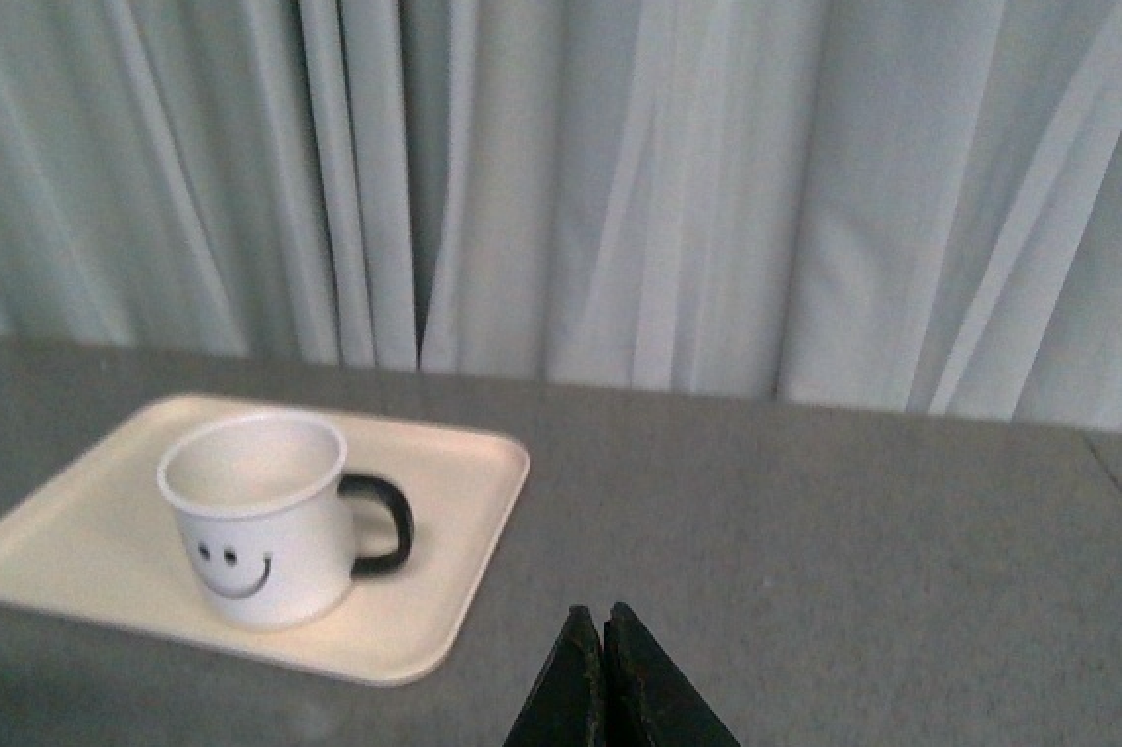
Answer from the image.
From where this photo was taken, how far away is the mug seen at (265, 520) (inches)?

14.8

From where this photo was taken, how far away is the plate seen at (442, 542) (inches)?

19.3

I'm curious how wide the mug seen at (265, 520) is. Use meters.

0.099

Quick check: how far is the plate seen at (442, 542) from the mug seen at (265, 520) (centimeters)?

13.7

